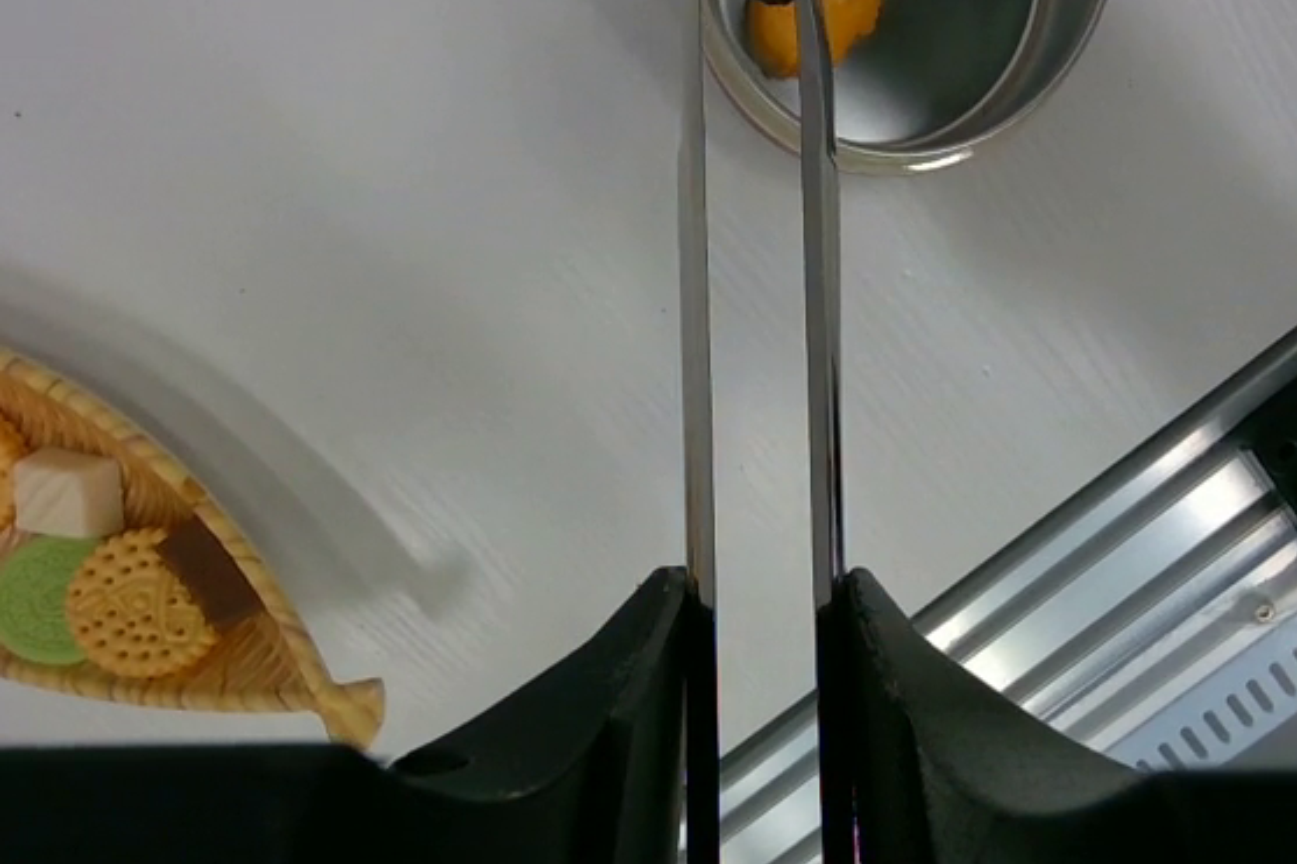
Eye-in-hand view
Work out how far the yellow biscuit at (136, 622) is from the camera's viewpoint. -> I'd say 29.2 centimetres.
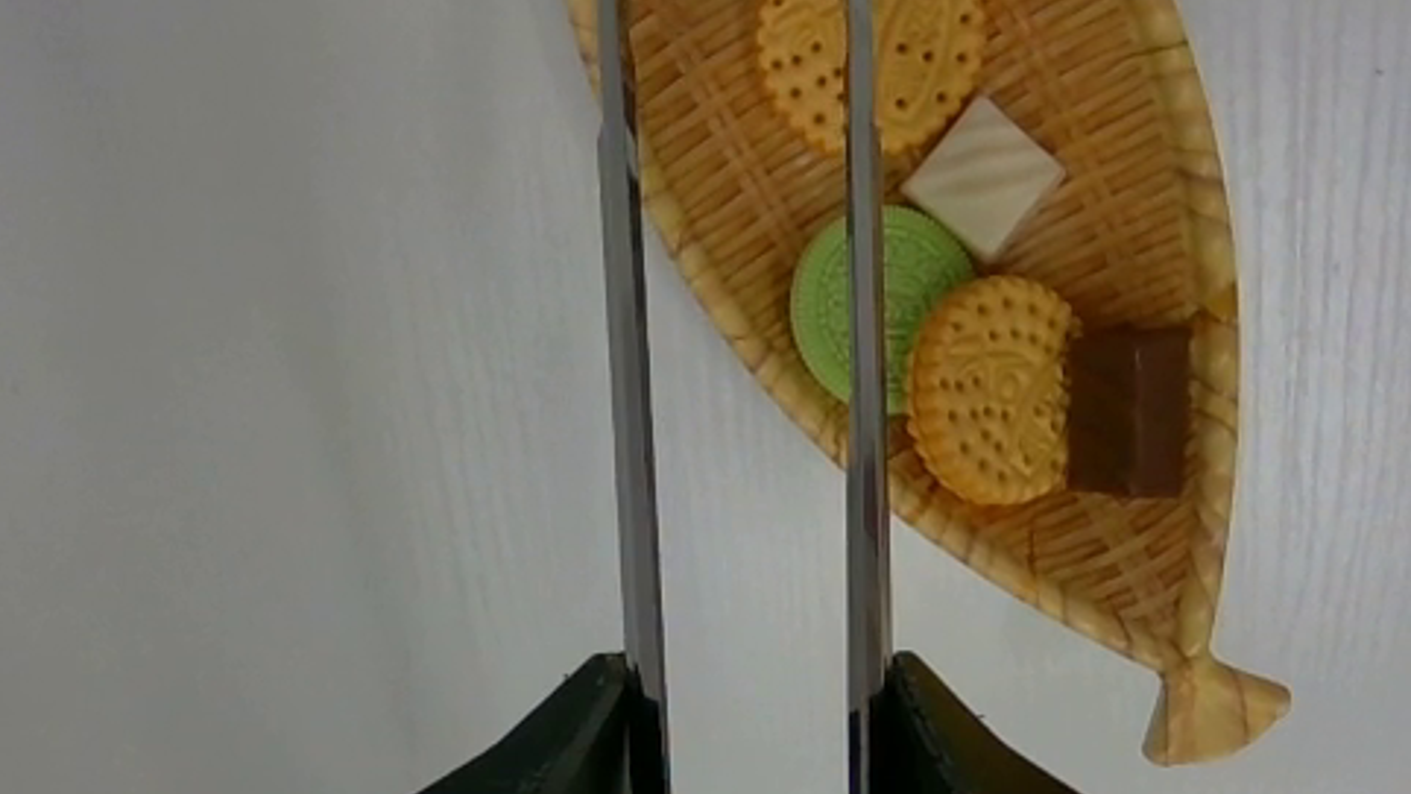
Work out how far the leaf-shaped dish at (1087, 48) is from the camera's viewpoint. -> I'd say 22.9 centimetres.
